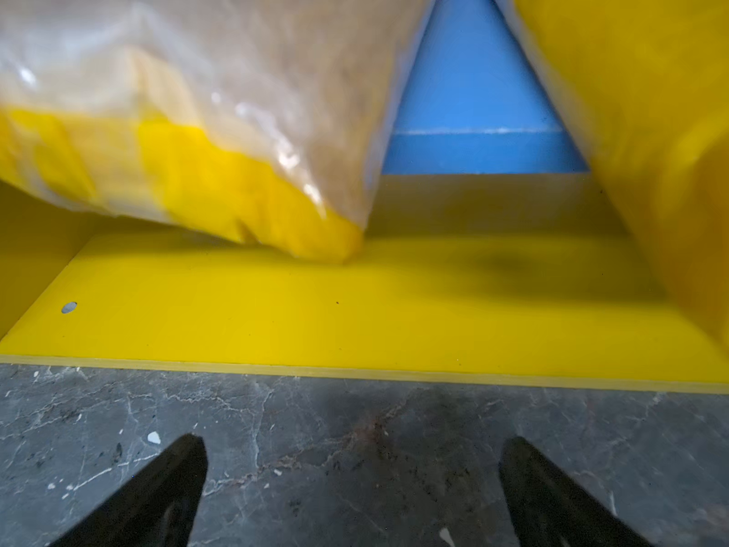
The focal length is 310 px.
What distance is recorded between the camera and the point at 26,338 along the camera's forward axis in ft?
0.650

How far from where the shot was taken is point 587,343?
0.624ft

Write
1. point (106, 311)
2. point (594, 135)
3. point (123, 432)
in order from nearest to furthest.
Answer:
point (594, 135), point (123, 432), point (106, 311)

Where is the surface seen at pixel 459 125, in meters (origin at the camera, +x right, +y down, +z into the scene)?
(0.025, -0.037, 0.084)

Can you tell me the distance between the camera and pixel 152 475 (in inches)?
2.80

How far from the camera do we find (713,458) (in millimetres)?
160

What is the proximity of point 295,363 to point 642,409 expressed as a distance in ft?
0.647

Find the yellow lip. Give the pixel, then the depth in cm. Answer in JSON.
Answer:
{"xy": [313, 322], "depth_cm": 20.4}

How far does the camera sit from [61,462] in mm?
162

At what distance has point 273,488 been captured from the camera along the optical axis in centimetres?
15.3

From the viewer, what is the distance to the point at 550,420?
171 millimetres

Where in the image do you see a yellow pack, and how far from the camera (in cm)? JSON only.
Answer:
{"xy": [668, 165], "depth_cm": 4.8}

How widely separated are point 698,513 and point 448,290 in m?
0.149

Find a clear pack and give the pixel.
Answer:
(171, 141)

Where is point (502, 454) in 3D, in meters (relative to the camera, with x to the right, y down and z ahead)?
(0.044, 0.054, 0.099)

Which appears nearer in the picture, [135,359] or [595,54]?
[595,54]

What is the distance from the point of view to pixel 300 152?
0.120 feet

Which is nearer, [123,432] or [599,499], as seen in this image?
[599,499]

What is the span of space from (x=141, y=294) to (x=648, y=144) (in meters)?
0.271

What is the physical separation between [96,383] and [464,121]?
0.248m
